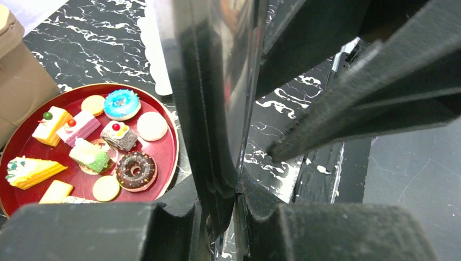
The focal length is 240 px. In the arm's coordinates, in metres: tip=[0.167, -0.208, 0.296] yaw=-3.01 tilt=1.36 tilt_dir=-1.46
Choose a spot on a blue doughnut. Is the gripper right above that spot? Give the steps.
Blue doughnut: at (122, 103)
Spot straight below the gripper: (209, 220)
Error right in the image ≈ -0.178 m
Error up in the image ≈ 0.208 m
Image right, in the arm's axes = (cos(yaw), sin(yaw)) = (cos(-3.01), sin(-3.01)) = (-0.991, -0.131)
Image up, in the arm's axes = (-sin(yaw), cos(yaw)) = (0.131, -0.991)
Move = error right * image right + error up * image up = -0.178 * (-0.991, -0.131) + 0.208 * (0.131, -0.991) = (0.204, -0.183) m
Goal = tip + move = (0.167, -0.208) + (0.204, -0.183) = (0.371, -0.391) m
Length of the move = sqrt(0.204^2 + (-0.183)^2) = 0.274 m
Lined up (within 0.02 m)? 0.274 >= 0.02, so no
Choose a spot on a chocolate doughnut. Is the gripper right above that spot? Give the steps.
Chocolate doughnut: at (136, 182)
Spot straight below the gripper: (209, 220)
Error right in the image ≈ -0.124 m
Error up in the image ≈ 0.054 m
Image right, in the arm's axes = (cos(yaw), sin(yaw)) = (cos(-3.01), sin(-3.01)) = (-0.991, -0.131)
Image up, in the arm's axes = (-sin(yaw), cos(yaw)) = (0.131, -0.991)
Move = error right * image right + error up * image up = -0.124 * (-0.991, -0.131) + 0.054 * (0.131, -0.991) = (0.130, -0.037) m
Goal = tip + move = (0.167, -0.208) + (0.130, -0.037) = (0.297, -0.245) m
Length of the move = sqrt(0.130^2 + (-0.037)^2) = 0.135 m
Lined up (within 0.02 m)? 0.135 >= 0.02, so no
